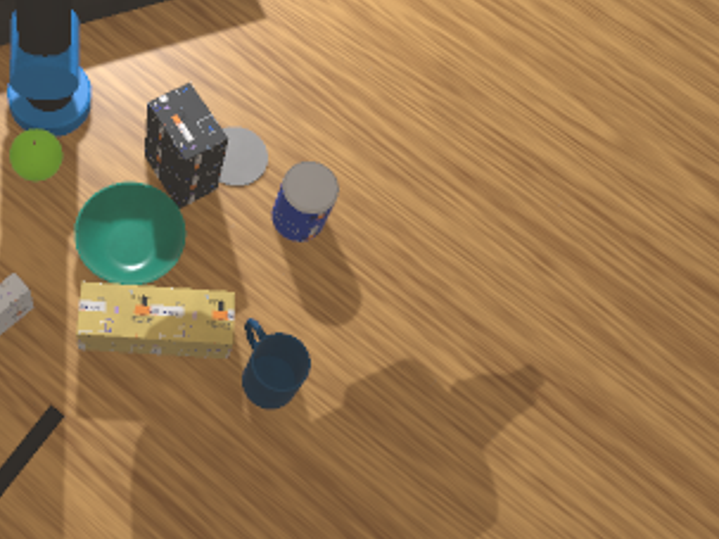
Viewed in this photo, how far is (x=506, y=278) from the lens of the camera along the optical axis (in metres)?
1.47

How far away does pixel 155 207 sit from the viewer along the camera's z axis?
136.6 cm

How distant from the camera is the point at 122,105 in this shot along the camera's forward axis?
56.17 inches

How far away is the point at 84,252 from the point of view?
131.2 centimetres

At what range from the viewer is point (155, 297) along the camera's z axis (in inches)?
50.03

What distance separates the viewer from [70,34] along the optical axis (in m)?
1.23

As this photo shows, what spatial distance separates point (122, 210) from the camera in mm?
1364
